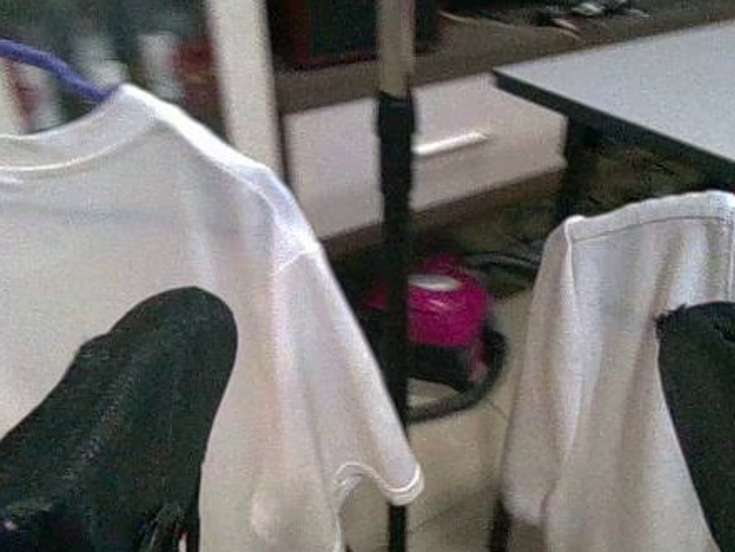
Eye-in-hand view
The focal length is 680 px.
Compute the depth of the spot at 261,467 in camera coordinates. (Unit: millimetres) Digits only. 393
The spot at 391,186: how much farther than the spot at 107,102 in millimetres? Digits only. 232
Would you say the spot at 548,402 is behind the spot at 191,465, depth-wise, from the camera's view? yes
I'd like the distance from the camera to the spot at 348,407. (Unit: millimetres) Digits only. 362
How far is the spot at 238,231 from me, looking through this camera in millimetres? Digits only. 323
